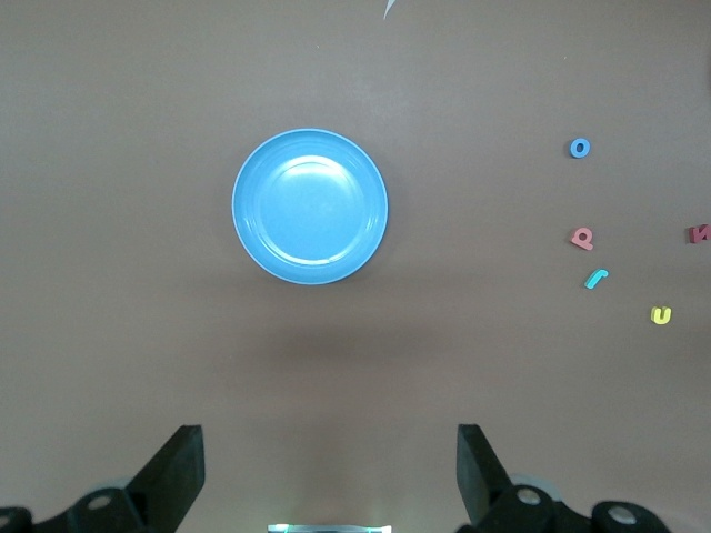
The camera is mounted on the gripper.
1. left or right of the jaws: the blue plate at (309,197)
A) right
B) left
B)
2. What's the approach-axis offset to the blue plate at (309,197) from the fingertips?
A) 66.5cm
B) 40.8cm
B)
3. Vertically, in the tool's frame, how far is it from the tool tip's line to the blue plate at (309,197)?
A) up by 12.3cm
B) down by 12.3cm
A)
